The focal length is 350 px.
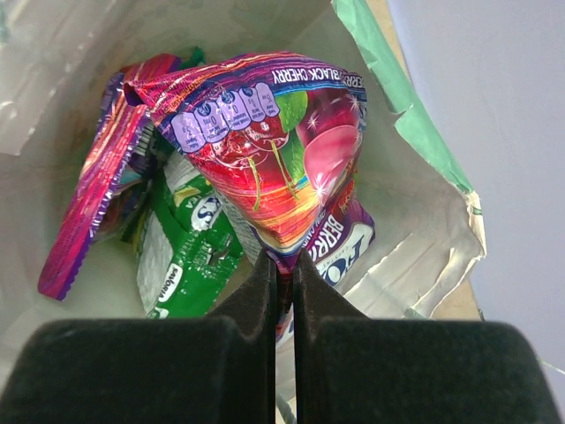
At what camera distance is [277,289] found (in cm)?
9.7

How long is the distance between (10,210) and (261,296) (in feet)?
0.472

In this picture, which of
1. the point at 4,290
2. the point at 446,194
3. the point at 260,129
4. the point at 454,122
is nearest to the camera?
the point at 260,129

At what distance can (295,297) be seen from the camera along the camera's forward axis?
0.091m

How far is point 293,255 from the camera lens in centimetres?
12.2

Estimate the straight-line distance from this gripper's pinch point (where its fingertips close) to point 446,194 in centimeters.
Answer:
9.0

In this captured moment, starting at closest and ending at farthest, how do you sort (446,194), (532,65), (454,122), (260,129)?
(260,129)
(446,194)
(532,65)
(454,122)

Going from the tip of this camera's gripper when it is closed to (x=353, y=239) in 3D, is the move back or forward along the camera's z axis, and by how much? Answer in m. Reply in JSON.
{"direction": "forward", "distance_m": 0.027}

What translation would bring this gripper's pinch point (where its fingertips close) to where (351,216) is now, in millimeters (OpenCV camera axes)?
(33, -16, 23)

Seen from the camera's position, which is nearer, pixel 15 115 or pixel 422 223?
pixel 15 115

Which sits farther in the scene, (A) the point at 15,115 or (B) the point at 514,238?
(B) the point at 514,238

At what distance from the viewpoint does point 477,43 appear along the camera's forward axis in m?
0.378

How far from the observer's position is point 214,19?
0.194m

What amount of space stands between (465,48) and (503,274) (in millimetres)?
349

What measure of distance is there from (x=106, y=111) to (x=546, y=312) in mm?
620

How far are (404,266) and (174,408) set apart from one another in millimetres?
164

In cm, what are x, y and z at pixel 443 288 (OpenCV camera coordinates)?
(6.8, 3.1, 15.1)

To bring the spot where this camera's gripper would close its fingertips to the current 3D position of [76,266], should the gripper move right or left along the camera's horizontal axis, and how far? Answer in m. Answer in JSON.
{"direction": "left", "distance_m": 0.094}

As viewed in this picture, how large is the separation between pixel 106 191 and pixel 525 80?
16.16 inches

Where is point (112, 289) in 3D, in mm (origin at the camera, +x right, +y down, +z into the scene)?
(-110, 45, 215)

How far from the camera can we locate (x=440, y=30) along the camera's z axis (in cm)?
40.3

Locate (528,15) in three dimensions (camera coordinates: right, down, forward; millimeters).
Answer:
(229, -192, 326)

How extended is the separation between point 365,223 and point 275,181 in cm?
8.0

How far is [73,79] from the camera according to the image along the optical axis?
164 millimetres

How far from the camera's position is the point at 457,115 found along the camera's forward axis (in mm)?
449

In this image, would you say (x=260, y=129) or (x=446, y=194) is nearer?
(x=260, y=129)

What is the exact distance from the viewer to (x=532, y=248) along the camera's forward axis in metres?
0.469
